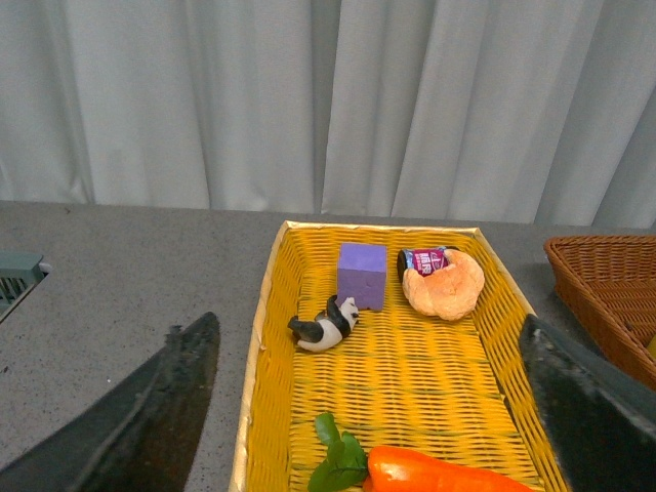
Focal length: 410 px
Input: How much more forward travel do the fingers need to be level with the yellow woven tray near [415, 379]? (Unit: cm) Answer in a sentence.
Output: Only counting the approach direction, the yellow woven tray near [415, 379] is forward of the fingertip plane by 22.1 cm.
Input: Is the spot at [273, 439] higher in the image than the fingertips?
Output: No.
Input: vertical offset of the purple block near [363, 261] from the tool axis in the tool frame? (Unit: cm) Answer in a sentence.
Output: The gripper's vertical error to the purple block near [363, 261], expressed in its own frame, is 18.5 cm down.
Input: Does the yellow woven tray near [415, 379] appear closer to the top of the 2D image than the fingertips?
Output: No.
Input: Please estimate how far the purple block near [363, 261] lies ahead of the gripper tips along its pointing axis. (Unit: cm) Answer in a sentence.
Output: In the gripper's forward direction, the gap from the tips to the purple block near [363, 261] measures 33.6 cm.
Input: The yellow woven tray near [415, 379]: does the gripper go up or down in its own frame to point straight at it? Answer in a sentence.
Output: In the end effector's frame, pointing straight at the yellow woven tray near [415, 379] requires the gripper to move down.
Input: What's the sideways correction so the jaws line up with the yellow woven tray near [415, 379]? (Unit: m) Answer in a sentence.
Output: The left/right displacement of the yellow woven tray near [415, 379] relative to the tool tip is 0.081 m right.
